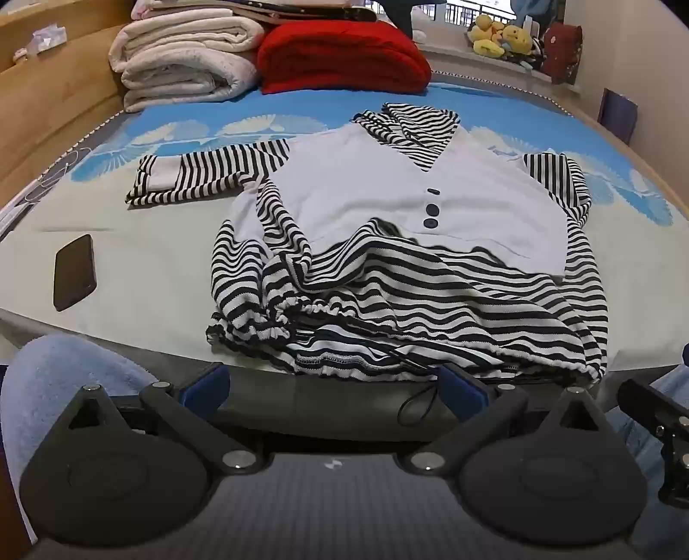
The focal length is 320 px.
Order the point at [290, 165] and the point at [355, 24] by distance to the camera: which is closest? the point at [290, 165]
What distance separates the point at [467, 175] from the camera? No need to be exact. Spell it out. four hundred seventy-three millimetres
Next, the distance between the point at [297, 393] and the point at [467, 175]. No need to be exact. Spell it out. four hundred twenty-four millimetres
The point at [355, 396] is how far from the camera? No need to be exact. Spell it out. two hundred sixty-three millimetres
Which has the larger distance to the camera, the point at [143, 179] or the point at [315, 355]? the point at [143, 179]
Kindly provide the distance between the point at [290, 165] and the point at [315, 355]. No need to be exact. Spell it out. three hundred forty-nine millimetres
